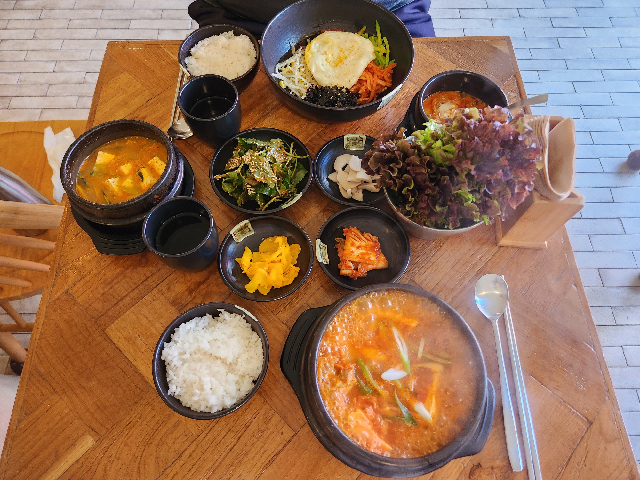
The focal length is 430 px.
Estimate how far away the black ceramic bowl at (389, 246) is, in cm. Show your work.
Opposite edges: (316, 237), (408, 237)
Actual span: about 10.9 cm
Apparent span = 408 - 316 = 92 px
Depth = focal length * actual span / apparent span = 430 * 10.9 / 92 = 50.9 cm
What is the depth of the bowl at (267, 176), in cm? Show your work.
Opposite edges: (209, 171), (312, 170)
Actual span: about 13.2 cm
Apparent span = sqrt((312 - 209)^2 + (171 - 170)^2) = 103 px
Depth = focal length * actual span / apparent span = 430 * 13.2 / 103 = 55.1 cm
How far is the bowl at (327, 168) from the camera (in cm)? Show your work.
Opposite edges: (319, 188), (381, 188)
Actual span: about 8.0 cm
Apparent span = 381 - 319 = 62 px
Depth = focal length * actual span / apparent span = 430 * 8.0 / 62 = 55.5 cm
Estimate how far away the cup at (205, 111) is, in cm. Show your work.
Opposite edges: (214, 74), (215, 148)
Actual span: about 9.8 cm
Apparent span = sqrt((215 - 214)^2 + (148 - 74)^2) = 74 px
Depth = focal length * actual span / apparent span = 430 * 9.8 / 74 = 56.9 cm
